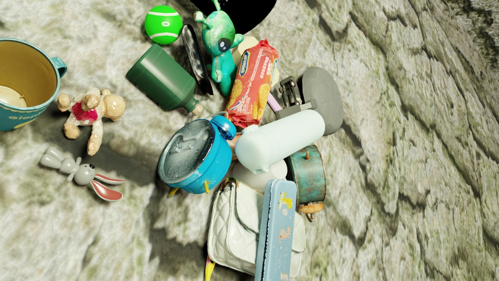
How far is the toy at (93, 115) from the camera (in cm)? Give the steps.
Edge pixels: (106, 89), (72, 139)
Real span across the line of sight ≈ 8.6 cm
Span in the image = √((106 − 72)² + (139 − 89)²) = 60 px
Focal length ≈ 360 px
Distance from the camera = focal length × real span ÷ span in the image = 360 × 8.6 ÷ 60 = 51.6 cm
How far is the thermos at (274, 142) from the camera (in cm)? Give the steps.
Edge pixels: (237, 157), (325, 126)
Real span across the line of sight ≈ 16.3 cm
Span in the image = √((325 − 237)² + (157 − 126)²) = 93 px
Distance from the camera = focal length × real span ÷ span in the image = 360 × 16.3 ÷ 93 = 63.1 cm
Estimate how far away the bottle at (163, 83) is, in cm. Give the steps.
Edge pixels: (139, 58), (198, 114)
Real span across the line of sight ≈ 13.6 cm
Span in the image = √((198 − 139)² + (114 − 58)²) = 81 px
Distance from the camera = focal length × real span ÷ span in the image = 360 × 13.6 ÷ 81 = 60.4 cm
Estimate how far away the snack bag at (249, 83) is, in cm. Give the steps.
Edge pixels: (267, 39), (240, 127)
Real span across the line of sight ≈ 17.8 cm
Span in the image = √((267 − 240)² + (127 − 39)²) = 92 px
Distance from the camera = focal length × real span ÷ span in the image = 360 × 17.8 ÷ 92 = 69.7 cm
